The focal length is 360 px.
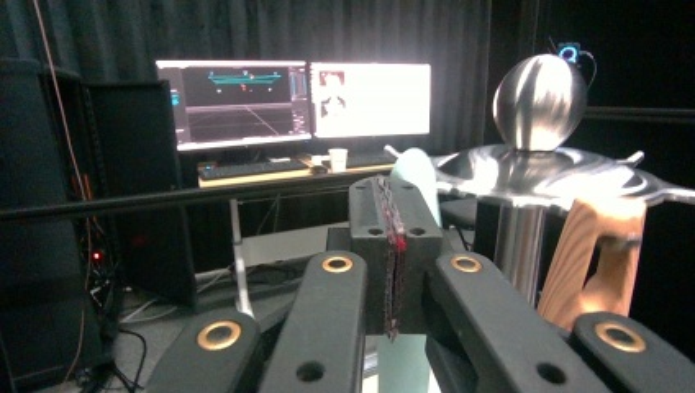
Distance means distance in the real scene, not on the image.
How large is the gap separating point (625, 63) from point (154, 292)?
2098 millimetres

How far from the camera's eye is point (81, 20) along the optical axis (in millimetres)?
1484

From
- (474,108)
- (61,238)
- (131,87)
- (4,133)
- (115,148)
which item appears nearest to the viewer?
(4,133)

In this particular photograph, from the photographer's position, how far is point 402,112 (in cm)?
173.9

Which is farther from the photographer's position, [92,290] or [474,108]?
[474,108]

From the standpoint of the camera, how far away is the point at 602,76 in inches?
45.72

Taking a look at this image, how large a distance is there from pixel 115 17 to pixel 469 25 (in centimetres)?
191.4

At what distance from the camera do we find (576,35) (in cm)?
121.7

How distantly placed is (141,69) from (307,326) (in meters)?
1.913

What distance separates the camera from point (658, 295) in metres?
1.091

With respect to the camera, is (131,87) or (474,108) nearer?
(131,87)

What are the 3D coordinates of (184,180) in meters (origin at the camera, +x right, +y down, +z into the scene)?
(-0.730, -0.072, 1.587)

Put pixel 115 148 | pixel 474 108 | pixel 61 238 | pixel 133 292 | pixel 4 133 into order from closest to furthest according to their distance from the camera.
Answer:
pixel 4 133
pixel 61 238
pixel 115 148
pixel 133 292
pixel 474 108

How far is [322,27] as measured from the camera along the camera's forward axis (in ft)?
6.135

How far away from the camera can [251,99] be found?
1.477 m

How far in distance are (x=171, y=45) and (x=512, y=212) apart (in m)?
1.872

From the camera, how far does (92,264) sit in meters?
1.568

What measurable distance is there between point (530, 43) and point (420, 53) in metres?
0.921

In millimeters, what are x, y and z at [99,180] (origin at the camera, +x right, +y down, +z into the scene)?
(-1113, -72, 1581)

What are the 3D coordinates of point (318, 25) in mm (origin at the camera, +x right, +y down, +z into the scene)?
(-151, -901, 1859)

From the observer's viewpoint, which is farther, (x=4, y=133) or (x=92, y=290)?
(x=92, y=290)

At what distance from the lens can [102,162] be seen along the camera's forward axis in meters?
1.575

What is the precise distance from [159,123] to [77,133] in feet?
1.248
